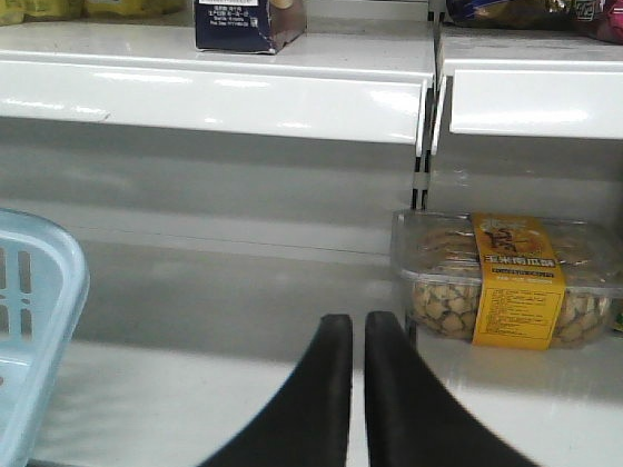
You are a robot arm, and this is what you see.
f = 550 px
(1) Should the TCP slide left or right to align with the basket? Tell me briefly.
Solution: Left.
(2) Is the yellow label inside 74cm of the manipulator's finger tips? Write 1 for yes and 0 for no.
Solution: 1
